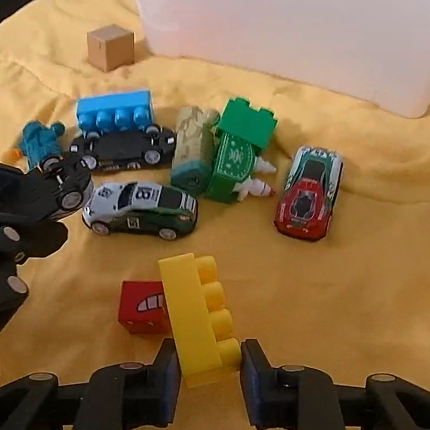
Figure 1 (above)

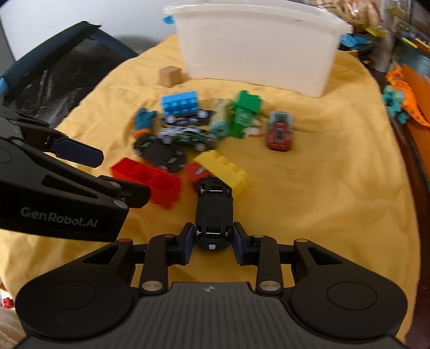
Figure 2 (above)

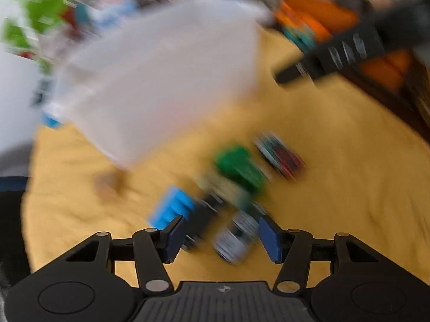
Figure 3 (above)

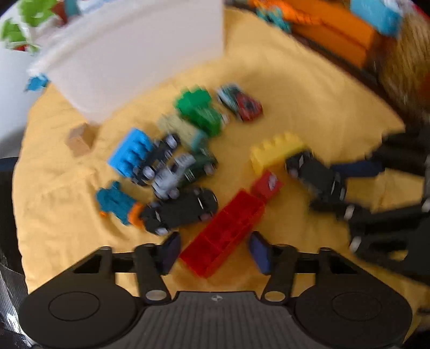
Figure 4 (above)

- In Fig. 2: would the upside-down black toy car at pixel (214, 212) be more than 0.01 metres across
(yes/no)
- yes
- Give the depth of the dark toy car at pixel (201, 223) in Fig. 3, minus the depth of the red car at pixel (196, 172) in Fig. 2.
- 0.032 metres
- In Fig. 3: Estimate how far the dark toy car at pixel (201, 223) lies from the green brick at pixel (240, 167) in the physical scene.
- 0.069 metres
